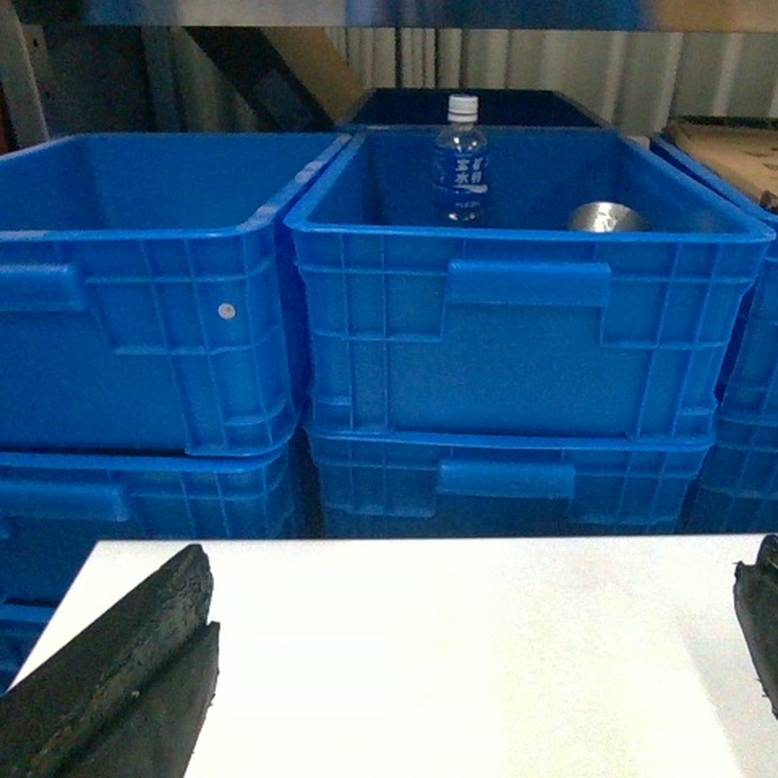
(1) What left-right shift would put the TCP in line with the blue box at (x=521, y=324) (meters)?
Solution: 0.060 meters right
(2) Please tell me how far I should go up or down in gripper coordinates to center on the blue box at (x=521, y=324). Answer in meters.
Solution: 0.111 meters down
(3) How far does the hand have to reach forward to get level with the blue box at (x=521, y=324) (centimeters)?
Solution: ~33.8 centimeters
